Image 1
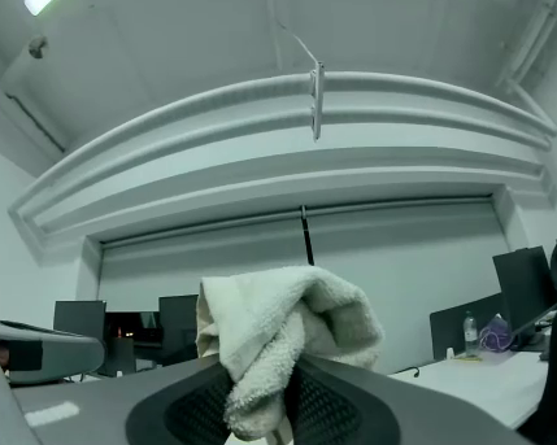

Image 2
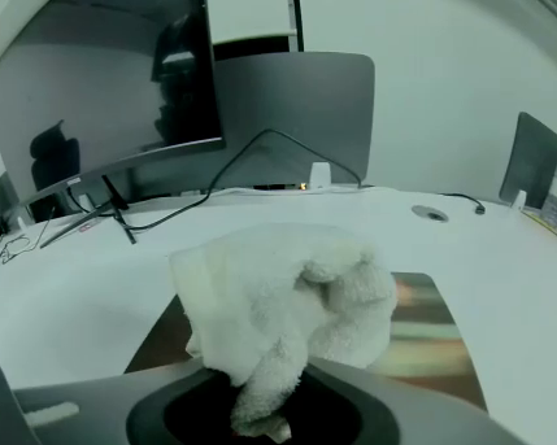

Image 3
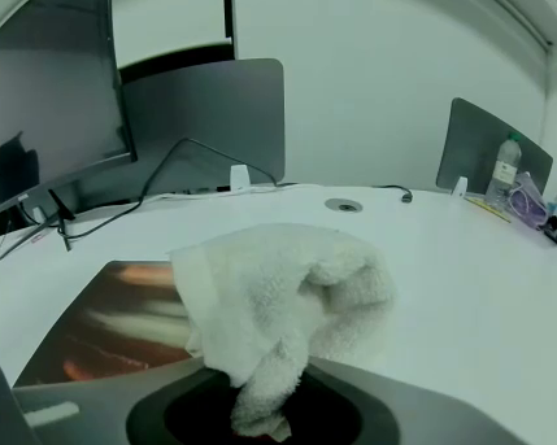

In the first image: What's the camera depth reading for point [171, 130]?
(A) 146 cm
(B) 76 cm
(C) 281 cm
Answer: B
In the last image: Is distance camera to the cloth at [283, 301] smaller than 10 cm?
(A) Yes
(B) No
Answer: A
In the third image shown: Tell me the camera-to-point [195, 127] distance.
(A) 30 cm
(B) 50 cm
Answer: A
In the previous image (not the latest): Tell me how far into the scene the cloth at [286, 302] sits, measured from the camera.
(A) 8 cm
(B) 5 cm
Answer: A
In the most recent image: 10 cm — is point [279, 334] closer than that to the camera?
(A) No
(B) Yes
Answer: B
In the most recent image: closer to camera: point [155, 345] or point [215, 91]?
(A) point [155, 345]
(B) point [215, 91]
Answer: A
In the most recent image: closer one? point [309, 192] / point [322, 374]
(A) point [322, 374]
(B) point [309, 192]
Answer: A
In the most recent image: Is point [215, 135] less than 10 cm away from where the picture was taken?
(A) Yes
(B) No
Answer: B
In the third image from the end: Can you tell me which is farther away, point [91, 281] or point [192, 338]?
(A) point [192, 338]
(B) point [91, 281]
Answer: B
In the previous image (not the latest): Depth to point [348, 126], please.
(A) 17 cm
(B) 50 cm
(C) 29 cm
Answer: C
